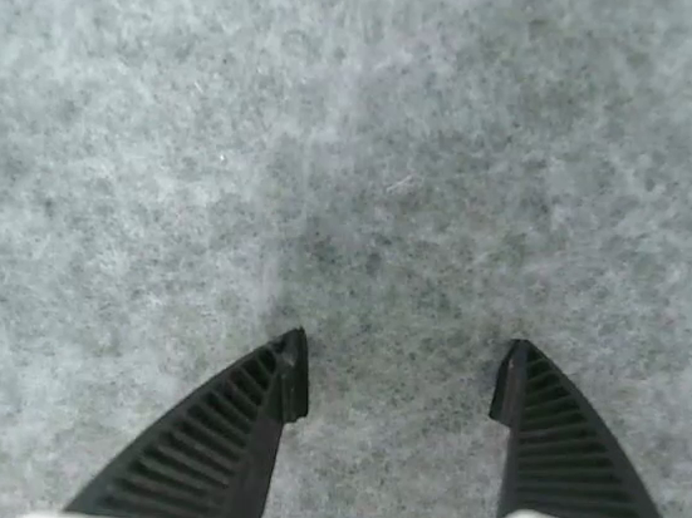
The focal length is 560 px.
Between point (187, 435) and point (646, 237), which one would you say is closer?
point (187, 435)

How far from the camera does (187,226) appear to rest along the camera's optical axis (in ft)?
0.40

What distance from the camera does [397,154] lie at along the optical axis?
0.12m

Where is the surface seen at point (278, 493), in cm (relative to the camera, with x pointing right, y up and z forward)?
(-1.5, -5.3, 12.9)

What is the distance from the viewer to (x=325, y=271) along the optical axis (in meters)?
0.12

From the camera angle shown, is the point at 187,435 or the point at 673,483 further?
the point at 673,483

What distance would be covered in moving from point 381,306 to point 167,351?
4.8cm

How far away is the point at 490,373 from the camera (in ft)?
0.40

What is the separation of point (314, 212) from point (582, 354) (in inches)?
2.56

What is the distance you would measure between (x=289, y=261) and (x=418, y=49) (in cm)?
5.1

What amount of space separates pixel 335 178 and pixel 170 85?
0.131 feet

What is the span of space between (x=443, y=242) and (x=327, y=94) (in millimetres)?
39

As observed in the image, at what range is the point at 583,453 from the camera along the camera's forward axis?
89mm

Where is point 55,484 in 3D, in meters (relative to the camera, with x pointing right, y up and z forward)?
(-0.067, -0.052, 0.131)

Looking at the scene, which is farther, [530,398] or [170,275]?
[170,275]

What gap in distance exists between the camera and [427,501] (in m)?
0.13

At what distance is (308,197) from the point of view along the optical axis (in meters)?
0.12

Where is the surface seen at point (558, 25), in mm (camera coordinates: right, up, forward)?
(42, 46, 113)

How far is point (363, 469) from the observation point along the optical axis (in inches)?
5.01

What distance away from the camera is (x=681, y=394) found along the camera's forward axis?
0.12 metres

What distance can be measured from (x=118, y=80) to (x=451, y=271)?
0.266ft
